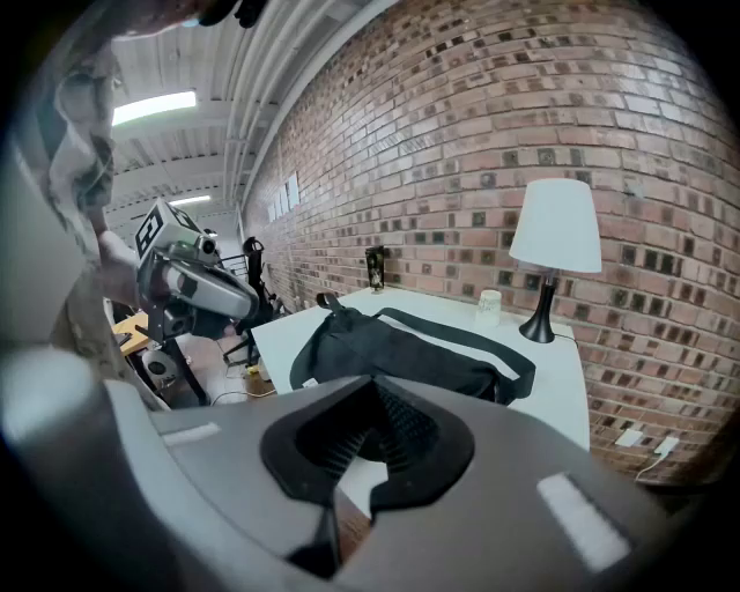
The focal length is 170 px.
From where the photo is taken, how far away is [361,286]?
1022 millimetres

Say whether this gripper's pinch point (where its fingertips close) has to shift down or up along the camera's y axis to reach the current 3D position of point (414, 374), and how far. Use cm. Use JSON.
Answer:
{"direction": "down", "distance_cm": 7.0}

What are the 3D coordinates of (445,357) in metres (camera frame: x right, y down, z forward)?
(0.122, 0.111, 0.269)

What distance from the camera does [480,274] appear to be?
1.730 ft

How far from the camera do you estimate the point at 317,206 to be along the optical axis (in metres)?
1.17

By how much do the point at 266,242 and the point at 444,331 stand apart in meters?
3.21

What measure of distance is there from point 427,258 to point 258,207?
11.383ft

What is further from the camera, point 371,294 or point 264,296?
point 264,296

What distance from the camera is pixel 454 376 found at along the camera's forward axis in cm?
22.5

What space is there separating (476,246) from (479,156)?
0.29 meters

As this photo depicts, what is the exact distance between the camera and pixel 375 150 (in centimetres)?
68.1

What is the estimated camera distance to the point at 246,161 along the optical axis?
8.594ft

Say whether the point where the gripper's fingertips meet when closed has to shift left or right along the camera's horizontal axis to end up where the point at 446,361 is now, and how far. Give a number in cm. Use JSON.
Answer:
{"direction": "right", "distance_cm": 12.7}

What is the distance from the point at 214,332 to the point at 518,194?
726mm

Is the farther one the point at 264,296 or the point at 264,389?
the point at 264,296

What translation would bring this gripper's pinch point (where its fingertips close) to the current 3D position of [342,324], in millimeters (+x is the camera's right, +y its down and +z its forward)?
(-66, 28, 315)

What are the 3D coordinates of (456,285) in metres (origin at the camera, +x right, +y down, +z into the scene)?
(0.305, -0.024, 0.602)

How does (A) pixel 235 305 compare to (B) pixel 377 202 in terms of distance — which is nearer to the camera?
(A) pixel 235 305

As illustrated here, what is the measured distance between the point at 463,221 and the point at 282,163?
1.99 meters

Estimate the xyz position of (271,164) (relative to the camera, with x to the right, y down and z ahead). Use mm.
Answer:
(-1356, -1697, 1836)

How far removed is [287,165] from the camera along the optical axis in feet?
4.72

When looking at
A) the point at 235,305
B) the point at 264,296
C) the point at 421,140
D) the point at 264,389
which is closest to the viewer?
the point at 235,305

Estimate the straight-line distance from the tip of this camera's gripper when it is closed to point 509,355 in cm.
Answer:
32.8

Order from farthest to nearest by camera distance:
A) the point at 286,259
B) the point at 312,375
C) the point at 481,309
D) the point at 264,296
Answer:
the point at 286,259, the point at 264,296, the point at 481,309, the point at 312,375

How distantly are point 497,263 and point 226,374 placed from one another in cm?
213.7

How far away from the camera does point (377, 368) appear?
0.27 meters

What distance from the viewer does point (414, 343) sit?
0.31 m
